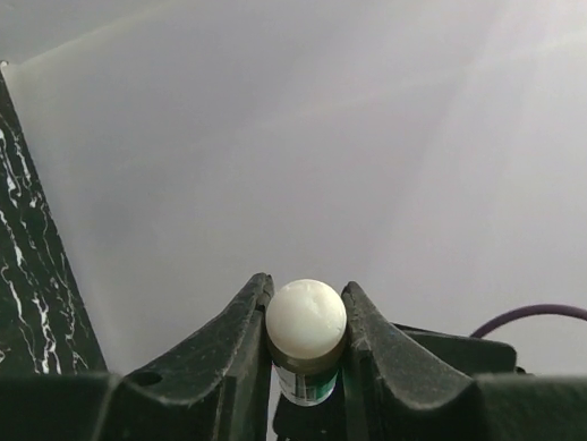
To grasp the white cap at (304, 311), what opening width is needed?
18 millimeters
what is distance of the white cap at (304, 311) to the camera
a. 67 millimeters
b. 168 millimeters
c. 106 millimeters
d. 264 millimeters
c
